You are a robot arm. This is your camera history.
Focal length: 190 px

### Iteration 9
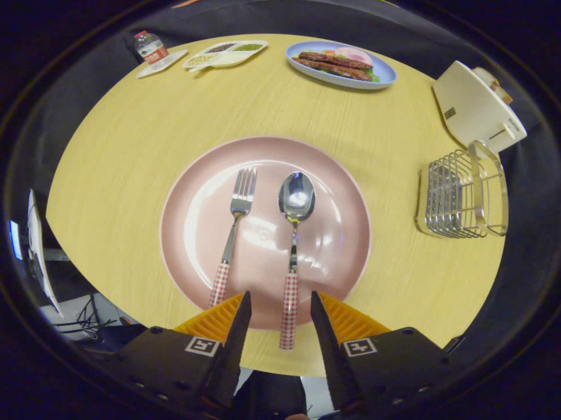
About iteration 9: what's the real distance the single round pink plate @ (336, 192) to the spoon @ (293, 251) That's roughly 7.4 centimetres.

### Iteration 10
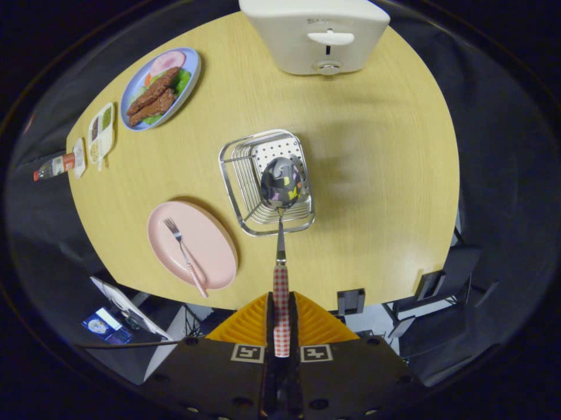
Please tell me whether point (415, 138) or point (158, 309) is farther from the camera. I think point (158, 309).
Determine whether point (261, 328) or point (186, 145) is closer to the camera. I'd say point (261, 328).
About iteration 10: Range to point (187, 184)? Depth: 28.4 centimetres.
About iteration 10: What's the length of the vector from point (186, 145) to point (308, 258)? Approximately 28.9 centimetres.
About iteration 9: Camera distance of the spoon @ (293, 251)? I'd say 16.4 centimetres.
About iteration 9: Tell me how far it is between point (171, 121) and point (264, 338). Best guess: 34.2 centimetres.
